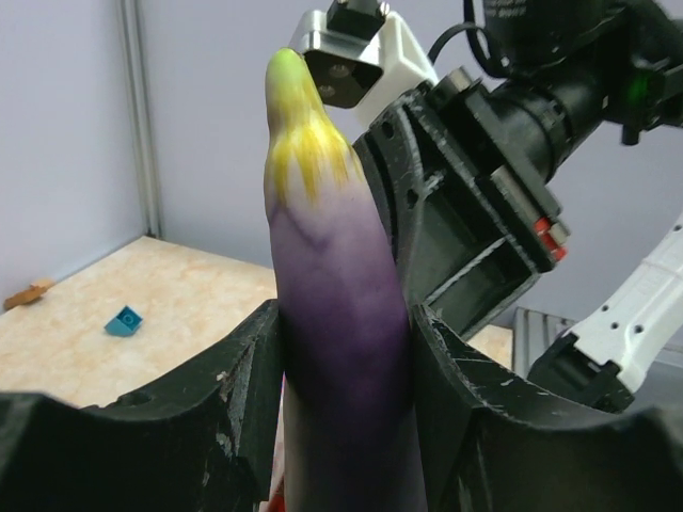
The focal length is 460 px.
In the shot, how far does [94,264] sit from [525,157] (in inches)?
32.09

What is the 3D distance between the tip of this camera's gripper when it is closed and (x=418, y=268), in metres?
0.060

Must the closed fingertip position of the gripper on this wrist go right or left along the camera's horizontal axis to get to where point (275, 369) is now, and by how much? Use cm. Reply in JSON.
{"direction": "left", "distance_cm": 1.9}

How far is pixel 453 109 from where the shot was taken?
200 millimetres

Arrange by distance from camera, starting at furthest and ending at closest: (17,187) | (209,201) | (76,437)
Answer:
(209,201) > (17,187) > (76,437)

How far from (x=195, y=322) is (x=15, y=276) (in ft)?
0.966

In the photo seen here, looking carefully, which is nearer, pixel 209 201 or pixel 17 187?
pixel 17 187

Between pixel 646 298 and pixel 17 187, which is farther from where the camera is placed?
pixel 17 187

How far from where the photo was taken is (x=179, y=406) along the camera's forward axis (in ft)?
0.228

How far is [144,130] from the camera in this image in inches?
33.91

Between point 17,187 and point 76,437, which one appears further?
point 17,187

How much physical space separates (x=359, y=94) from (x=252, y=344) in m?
0.170

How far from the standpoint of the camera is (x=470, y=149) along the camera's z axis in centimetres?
20.8

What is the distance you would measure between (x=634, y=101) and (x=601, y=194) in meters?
0.465

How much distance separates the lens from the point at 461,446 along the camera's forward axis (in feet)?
0.268

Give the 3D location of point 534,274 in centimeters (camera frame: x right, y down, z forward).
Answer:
(8.4, 0.8, 19.9)

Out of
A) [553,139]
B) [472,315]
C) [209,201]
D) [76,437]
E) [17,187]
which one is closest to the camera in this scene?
[76,437]

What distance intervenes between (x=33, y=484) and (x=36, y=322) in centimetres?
74.1

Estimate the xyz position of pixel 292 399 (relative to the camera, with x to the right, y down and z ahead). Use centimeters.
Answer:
(-1.4, 4.1, 13.2)

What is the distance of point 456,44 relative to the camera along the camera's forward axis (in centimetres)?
64.6

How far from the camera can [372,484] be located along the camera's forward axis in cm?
12.8

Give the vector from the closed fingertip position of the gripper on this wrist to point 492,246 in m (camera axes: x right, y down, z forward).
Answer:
(0.064, -0.023, 0.050)

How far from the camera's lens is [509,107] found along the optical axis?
0.223m

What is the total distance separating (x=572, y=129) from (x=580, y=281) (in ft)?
1.862

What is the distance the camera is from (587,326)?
0.437m

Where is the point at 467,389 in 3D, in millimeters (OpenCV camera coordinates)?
(22, 24, 81)

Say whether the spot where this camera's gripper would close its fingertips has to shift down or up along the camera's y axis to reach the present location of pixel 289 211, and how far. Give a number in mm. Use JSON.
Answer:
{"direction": "up", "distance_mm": 31}
